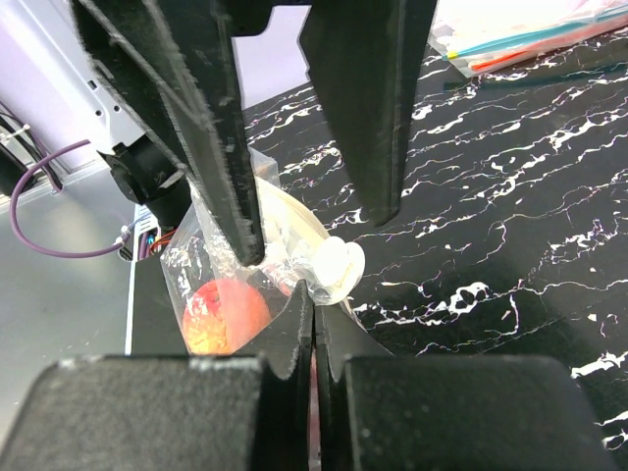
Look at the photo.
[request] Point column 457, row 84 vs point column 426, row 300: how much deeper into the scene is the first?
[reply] approximately 22.0cm
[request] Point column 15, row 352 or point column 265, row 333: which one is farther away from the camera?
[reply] point column 15, row 352
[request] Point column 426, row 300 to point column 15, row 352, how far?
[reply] approximately 49.4cm
